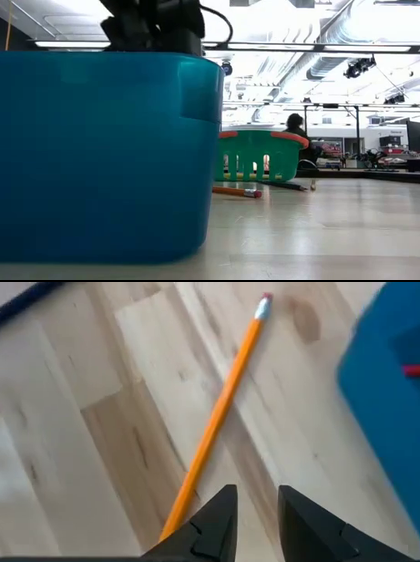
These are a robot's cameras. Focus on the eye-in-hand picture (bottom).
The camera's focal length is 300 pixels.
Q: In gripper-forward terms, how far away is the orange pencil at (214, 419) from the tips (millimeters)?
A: 79 mm.
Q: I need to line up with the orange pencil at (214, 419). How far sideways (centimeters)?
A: Left 2.3 cm.
